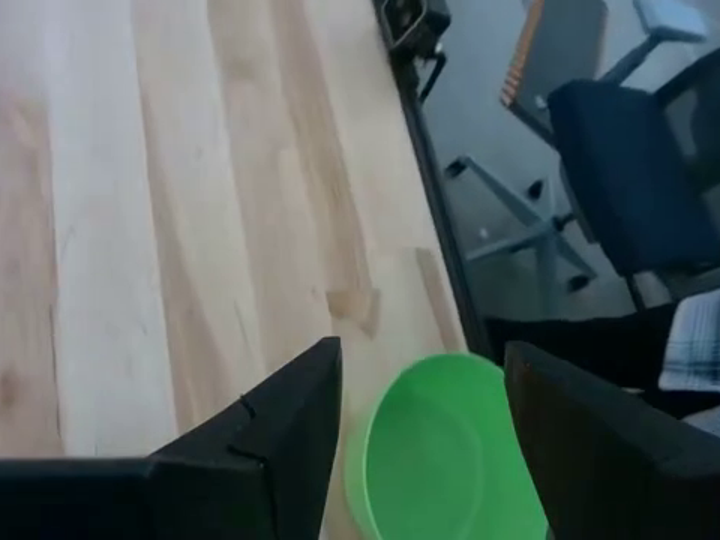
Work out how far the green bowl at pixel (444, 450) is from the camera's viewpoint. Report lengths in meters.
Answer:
0.296m
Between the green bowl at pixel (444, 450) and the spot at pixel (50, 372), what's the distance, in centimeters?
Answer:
21.6cm
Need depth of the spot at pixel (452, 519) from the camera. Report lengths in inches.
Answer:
11.2in
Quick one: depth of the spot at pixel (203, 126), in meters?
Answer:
0.306m
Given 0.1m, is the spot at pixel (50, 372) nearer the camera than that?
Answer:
no
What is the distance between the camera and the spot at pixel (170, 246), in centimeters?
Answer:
27.0cm
